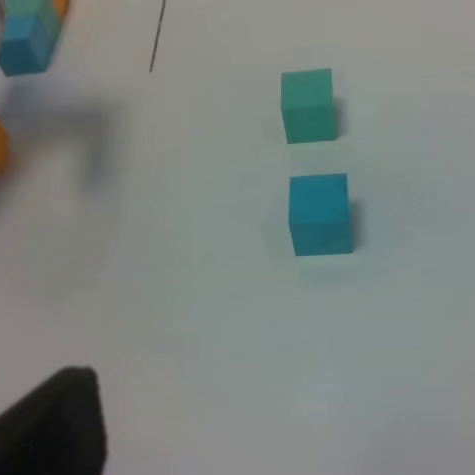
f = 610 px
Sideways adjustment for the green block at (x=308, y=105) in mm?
Right by 17 mm
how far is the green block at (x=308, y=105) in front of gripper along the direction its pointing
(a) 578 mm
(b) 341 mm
b
